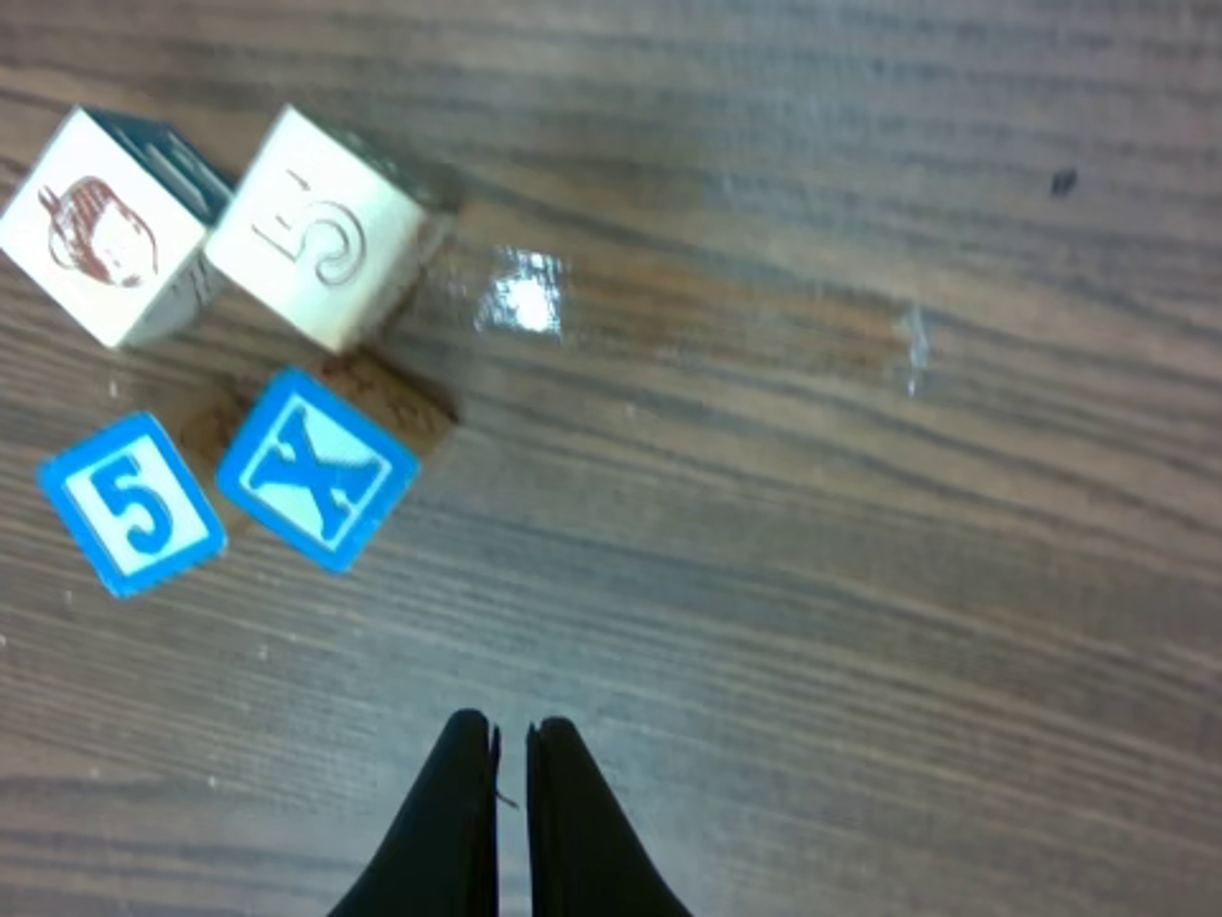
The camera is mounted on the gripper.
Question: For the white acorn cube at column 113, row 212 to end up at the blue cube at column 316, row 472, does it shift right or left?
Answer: right

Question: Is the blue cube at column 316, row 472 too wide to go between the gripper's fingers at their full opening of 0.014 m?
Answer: yes

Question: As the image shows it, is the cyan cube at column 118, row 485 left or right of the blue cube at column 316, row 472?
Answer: left

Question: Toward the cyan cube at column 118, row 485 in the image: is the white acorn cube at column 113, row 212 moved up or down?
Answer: down

